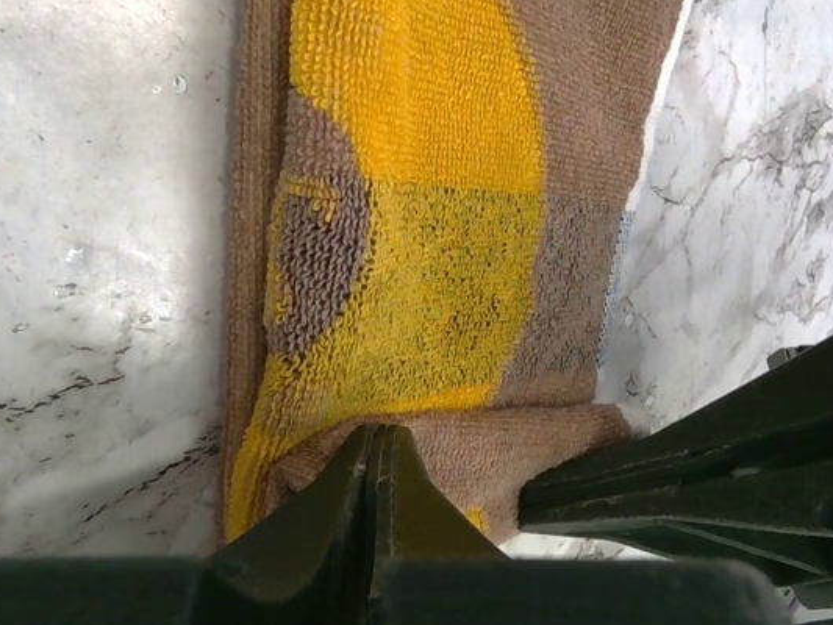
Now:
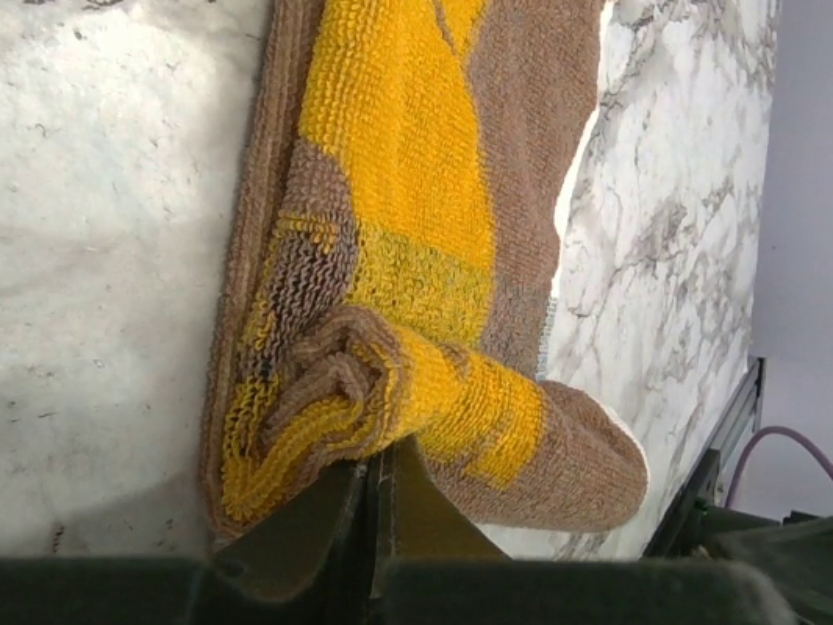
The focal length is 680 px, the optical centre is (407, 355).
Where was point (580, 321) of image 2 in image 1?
[667, 207]
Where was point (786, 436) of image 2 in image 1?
out of view
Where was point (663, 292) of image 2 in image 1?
[789, 206]
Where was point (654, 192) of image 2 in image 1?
[787, 77]
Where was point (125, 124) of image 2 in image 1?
out of view
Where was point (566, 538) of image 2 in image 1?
hidden
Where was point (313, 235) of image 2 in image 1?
moved
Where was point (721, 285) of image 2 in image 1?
out of view
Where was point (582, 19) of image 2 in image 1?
out of view
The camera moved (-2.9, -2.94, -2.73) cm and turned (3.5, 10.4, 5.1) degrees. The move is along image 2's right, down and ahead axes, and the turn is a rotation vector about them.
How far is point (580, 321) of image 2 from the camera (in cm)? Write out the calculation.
Same point in image 1: (667, 207)
Lens distortion: small
Without the rotation = (667, 207) rotated by (-3.5, -10.4, -5.1) degrees = (520, 240)
Parallax in y = 240 - 321 = -81 px
Pixels from centre = 240 - 355 = -115 px
Depth = (focal length × move down - pixels from centre × move ahead) / parallax = (680 × (-2.94) - (-115) × (-2.73)) / (-81) = (-1999.2 - 313.95) / (-81) = -2313.15 / (-81) = 28.6 cm
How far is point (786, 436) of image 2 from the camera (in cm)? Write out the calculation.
Same point in image 1: out of view, so can't triangulate
Depth ≈ 74.8 cm
